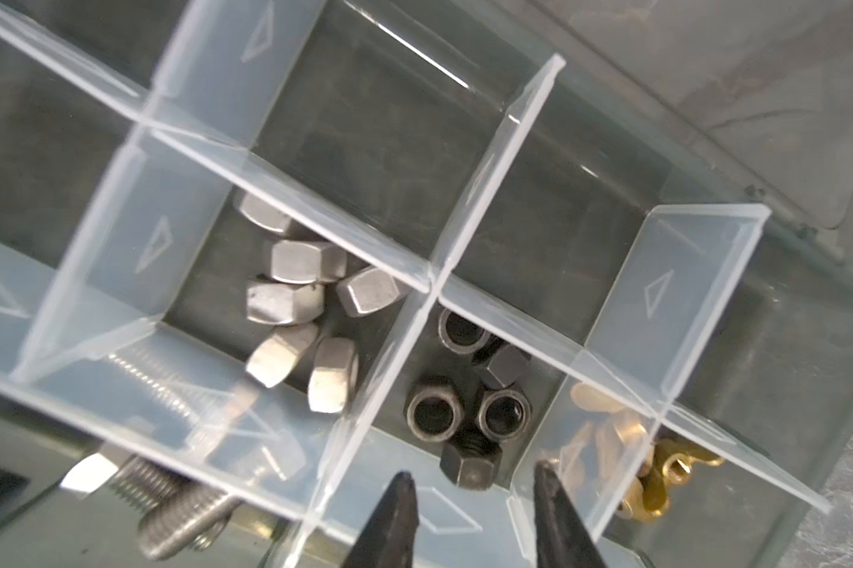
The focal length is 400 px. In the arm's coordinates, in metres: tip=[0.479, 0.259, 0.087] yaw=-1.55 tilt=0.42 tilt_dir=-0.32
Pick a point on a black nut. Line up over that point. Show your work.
Black nut: at (471, 455)
Going straight down, the gripper lands at: (454, 402)
Error right in the picture ≈ 0.005 m
Error up in the picture ≈ -0.016 m
Picture right, in the arm's axes = (cos(yaw), sin(yaw)) = (cos(-1.55), sin(-1.55)) = (0.021, -1.000)
Picture up, in the arm's axes = (-sin(yaw), cos(yaw)) = (1.000, 0.021)
Move = error right × picture right + error up × picture up = 0.005 × (0.021, -1.000) + (-0.016) × (1.000, 0.021) = (-0.016, -0.005) m
Target = tip + move = (0.479, 0.259) + (-0.016, -0.005) = (0.463, 0.254) m
Distance to move = √((-0.016)² + (-0.005)²) = 0.017 m
Lined up to begin with (within 0.02 m)? 0.017 < 0.02, so yes
